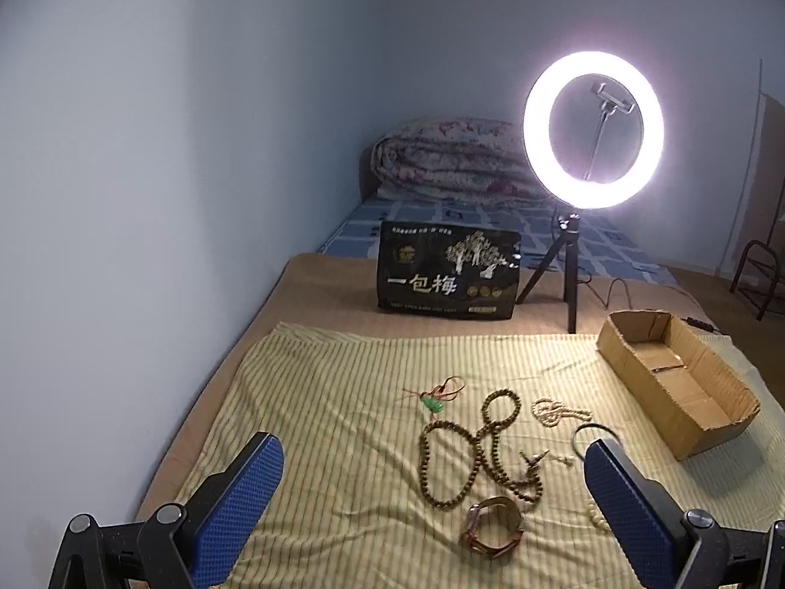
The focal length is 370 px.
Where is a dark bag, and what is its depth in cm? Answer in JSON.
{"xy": [463, 272], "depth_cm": 59.7}
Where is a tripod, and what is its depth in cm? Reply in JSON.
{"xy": [568, 224], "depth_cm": 55.8}
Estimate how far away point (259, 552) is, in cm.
27.0
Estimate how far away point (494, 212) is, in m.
1.231
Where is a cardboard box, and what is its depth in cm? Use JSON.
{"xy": [696, 400], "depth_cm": 45.5}
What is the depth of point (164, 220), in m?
0.338
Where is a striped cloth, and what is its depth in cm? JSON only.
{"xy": [347, 566], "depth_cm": 27.4}
